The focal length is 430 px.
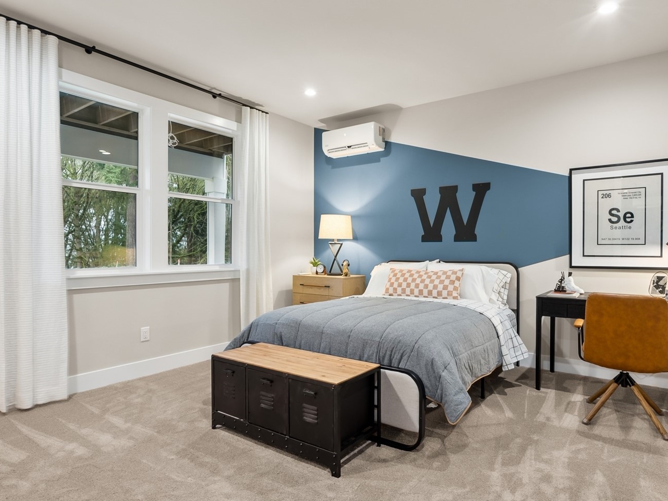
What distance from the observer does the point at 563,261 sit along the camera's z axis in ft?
12.0

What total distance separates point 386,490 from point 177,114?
11.7 ft

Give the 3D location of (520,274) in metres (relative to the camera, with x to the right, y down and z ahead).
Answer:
(1.75, 0.22, 3.89)

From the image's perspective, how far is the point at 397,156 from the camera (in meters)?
4.76

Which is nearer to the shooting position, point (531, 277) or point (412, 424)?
point (412, 424)

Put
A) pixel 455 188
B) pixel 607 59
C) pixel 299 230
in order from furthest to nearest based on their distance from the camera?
pixel 299 230
pixel 455 188
pixel 607 59

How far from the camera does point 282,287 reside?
16.7ft

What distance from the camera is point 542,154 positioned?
3778 millimetres

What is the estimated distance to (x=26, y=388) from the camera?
3032mm

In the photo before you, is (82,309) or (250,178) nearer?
(82,309)

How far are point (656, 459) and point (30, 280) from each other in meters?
3.89

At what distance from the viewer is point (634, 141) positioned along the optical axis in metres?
3.32

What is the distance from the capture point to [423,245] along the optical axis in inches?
179

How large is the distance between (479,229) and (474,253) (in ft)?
0.80

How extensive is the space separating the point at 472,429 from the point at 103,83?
12.1 feet

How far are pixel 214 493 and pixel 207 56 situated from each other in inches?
123

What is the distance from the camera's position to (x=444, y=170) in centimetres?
439

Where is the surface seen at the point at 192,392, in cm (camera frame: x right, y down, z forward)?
(-105, 107, 335)

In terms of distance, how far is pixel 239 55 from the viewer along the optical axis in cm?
350

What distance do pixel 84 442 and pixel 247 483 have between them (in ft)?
3.60

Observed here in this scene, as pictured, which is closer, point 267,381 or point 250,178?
point 267,381

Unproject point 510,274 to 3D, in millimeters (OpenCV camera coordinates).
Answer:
(1646, 225, 3886)

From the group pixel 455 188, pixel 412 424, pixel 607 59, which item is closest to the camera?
pixel 412 424
